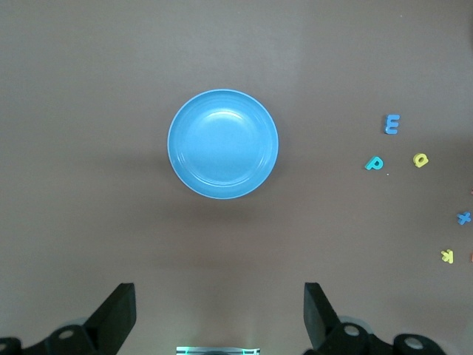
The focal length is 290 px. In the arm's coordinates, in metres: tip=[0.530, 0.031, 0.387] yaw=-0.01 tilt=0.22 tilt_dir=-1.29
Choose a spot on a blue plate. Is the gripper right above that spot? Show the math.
Blue plate: pixel (223, 144)
Going straight down, the gripper lands at: (219, 152)
Error right in the image ≈ 0.008 m
Error up in the image ≈ 0.014 m
Image right, in the arm's axes = (cos(yaw), sin(yaw)) = (cos(-0.01), sin(-0.01)) = (1.000, -0.010)
Image up, in the arm's axes = (-sin(yaw), cos(yaw)) = (0.010, 1.000)
Move = error right × image right + error up × image up = 0.008 × (1.000, -0.010) + 0.014 × (0.010, 1.000) = (0.008, 0.014) m
New position = tip + move = (0.530, 0.031) + (0.008, 0.014) = (0.538, 0.045) m
Length of the move = √(0.008² + 0.014²) = 0.016 m
Lined up (within 0.02 m)? 0.016 < 0.02, so yes
